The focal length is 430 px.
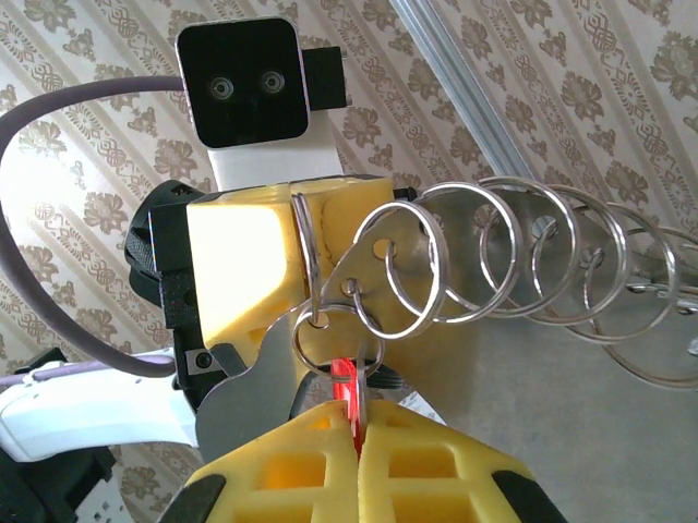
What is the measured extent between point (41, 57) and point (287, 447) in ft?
2.593

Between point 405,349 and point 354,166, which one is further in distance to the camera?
point 354,166

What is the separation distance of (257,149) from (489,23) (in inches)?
22.59

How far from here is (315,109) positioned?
162mm

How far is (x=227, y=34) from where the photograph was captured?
143 millimetres

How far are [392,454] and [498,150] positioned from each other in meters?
0.769

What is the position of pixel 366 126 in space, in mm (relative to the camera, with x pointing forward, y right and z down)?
(731, 25, -231)

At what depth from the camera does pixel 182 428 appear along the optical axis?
0.266 m

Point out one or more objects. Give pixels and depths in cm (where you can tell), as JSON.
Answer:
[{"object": "red key", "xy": [348, 387], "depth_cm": 9.0}, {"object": "small ring", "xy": [327, 335]}]

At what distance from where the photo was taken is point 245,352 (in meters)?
0.099

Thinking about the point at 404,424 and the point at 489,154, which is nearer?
the point at 404,424

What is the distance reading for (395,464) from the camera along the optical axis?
0.068 m

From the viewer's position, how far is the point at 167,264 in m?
0.148

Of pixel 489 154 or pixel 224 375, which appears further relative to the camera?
pixel 489 154

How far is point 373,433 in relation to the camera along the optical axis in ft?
0.246

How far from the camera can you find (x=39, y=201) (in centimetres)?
66.4

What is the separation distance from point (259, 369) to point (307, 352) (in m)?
0.018

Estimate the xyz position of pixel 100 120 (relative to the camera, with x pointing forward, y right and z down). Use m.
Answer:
(0.659, -0.393, -0.220)
